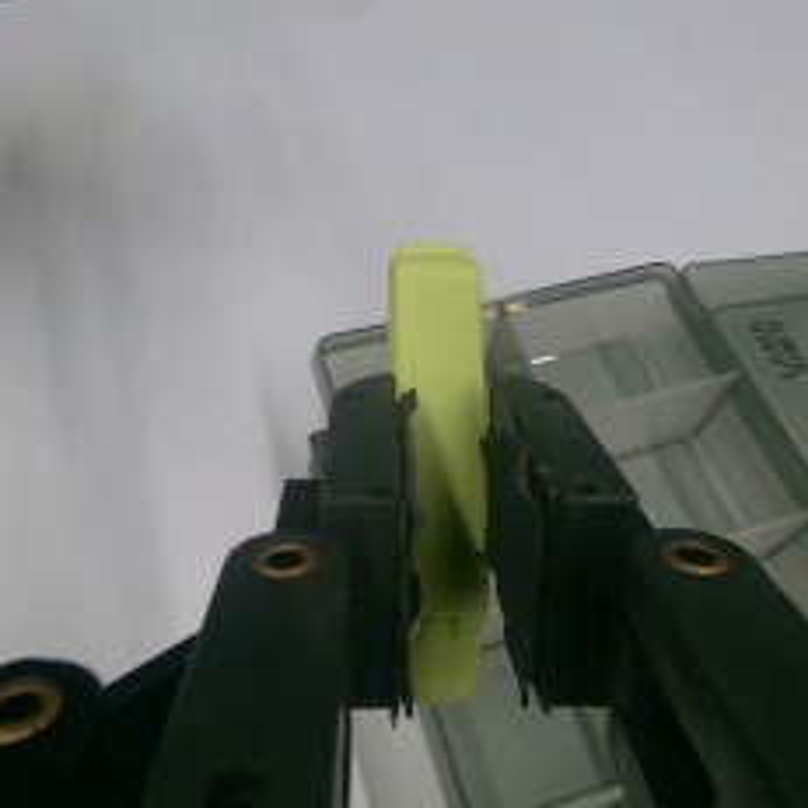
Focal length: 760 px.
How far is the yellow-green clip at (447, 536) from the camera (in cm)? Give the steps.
Real size ≈ 5.8 cm
Edge pixels: (431, 248), (457, 702)
Apparent size = √((457 - 431)² + (702 - 248)²) = 455 px
Depth = focal length · real size / apparent size = 760 · 5.8 / 455 = 9.7 cm
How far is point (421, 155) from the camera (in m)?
0.35
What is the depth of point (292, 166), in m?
0.35
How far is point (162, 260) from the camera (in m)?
0.32
